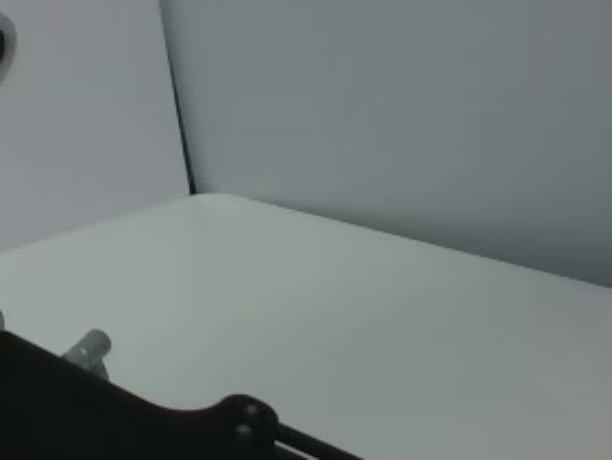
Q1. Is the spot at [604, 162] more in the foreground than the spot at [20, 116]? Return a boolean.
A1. True

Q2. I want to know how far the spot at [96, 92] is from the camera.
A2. Approximately 917 mm

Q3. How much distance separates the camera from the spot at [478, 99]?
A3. Approximately 741 mm

